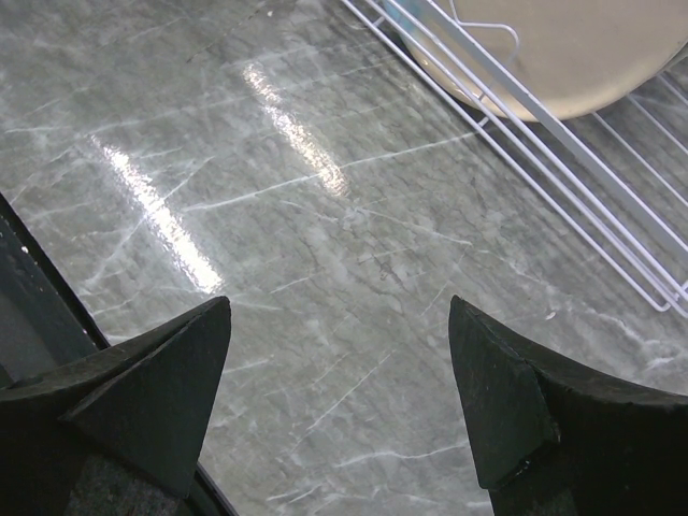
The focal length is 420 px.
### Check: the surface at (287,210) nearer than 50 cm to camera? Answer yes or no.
Yes

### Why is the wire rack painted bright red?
The wire rack isn't red; it's white.

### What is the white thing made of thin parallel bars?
A wire dish rack

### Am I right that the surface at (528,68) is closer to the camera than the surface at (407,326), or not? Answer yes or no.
Yes

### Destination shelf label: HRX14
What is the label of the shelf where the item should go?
HRX14

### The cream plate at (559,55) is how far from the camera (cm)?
24.5 cm

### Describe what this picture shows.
Two dark gripper fingers reach over a shiny grey marble-patterned surface, with a white wire rack holding a cream-coloured dish at the upper right.

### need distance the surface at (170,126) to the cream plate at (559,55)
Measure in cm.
28.0 cm

